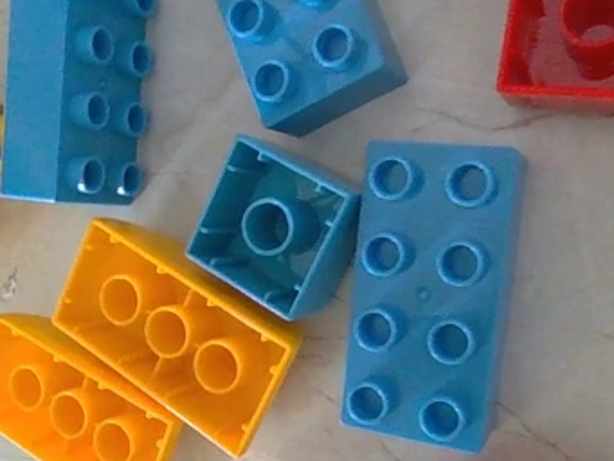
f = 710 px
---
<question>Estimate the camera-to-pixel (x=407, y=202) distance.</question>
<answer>around 15.0 cm</answer>
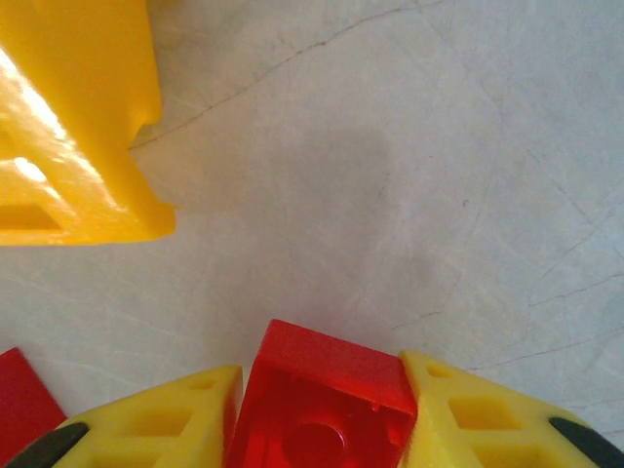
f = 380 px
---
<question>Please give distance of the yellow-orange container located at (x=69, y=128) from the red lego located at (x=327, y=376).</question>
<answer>around 6.0 cm</answer>
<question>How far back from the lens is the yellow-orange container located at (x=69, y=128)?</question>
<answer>around 4.9 cm</answer>
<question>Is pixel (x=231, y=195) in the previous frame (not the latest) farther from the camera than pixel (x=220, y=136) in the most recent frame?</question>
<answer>yes</answer>
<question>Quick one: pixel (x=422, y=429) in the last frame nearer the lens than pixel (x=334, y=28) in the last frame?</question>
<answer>yes</answer>
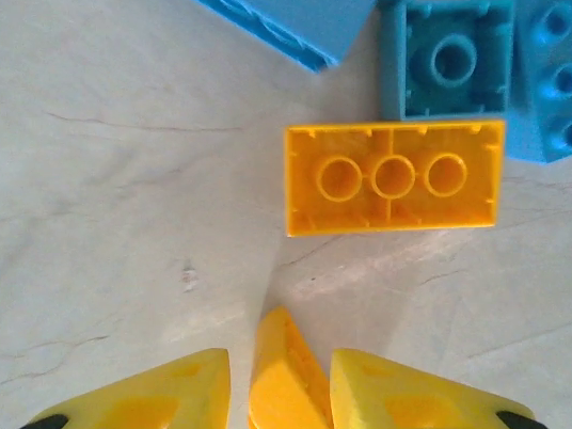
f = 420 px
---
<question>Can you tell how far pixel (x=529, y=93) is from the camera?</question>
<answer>around 12.3 cm</answer>
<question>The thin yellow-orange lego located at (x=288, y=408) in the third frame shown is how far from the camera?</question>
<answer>around 12.2 cm</answer>
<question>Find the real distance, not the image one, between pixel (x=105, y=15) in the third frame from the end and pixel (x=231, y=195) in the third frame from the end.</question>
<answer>around 6.0 cm</answer>
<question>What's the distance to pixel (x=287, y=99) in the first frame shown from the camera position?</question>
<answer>around 16.0 cm</answer>
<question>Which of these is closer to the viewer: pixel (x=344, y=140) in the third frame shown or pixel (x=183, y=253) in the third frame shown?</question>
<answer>pixel (x=344, y=140) in the third frame shown</answer>
